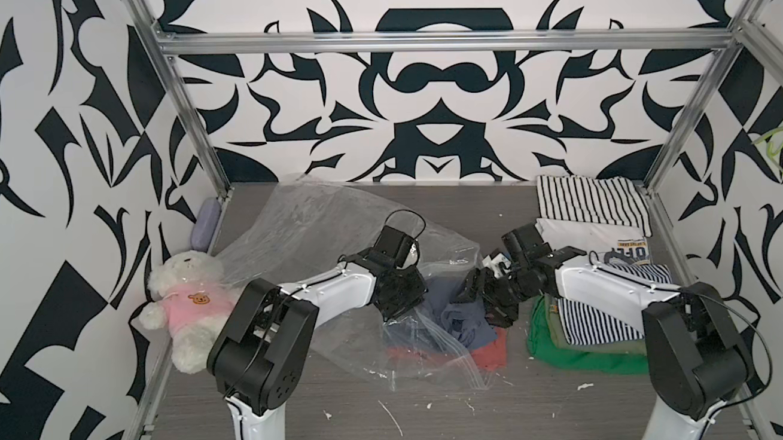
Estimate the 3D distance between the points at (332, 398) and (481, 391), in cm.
28.7
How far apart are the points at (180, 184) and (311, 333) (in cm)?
73.6
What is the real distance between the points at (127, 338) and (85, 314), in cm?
12.2
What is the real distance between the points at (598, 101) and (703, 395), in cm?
78.0
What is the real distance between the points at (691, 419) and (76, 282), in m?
0.928
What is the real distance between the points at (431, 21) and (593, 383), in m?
0.794
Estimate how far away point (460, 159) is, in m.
1.222
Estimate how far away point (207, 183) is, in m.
1.216
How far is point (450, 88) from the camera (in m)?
1.056
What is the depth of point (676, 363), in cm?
48.8
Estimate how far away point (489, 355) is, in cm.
90.3
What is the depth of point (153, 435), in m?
0.831
